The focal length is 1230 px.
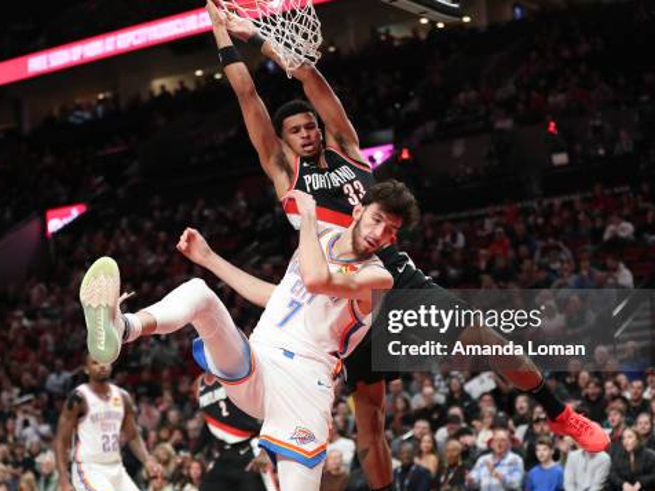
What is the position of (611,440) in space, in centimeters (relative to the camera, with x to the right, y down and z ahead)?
(271, 187, 1182)

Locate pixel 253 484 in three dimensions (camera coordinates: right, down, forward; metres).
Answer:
(-0.68, 2.21, 11.34)

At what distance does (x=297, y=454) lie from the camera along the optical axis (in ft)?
20.5

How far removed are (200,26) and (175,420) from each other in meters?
10.9

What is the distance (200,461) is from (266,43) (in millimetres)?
7536

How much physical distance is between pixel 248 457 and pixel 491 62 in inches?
618

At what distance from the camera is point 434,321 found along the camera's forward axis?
1081 centimetres

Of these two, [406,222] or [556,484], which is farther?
[556,484]

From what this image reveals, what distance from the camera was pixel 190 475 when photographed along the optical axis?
13.9 meters

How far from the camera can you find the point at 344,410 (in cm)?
1389

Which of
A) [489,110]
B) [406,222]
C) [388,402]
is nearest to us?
[406,222]

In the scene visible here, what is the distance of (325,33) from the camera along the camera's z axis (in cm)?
3032

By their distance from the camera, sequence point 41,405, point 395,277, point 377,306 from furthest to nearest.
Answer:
point 41,405, point 377,306, point 395,277

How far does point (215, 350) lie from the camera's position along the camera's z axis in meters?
6.14

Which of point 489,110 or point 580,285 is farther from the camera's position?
point 489,110

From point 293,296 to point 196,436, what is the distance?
936cm

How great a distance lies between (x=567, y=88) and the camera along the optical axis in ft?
72.5

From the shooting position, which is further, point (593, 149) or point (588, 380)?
point (593, 149)

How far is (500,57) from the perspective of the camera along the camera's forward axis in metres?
25.3

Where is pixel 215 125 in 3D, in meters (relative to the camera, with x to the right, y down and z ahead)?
(-2.71, -2.90, 29.62)

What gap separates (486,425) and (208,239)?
1163 centimetres

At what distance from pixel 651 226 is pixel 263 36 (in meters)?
11.0

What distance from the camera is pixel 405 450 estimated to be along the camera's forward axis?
1279cm
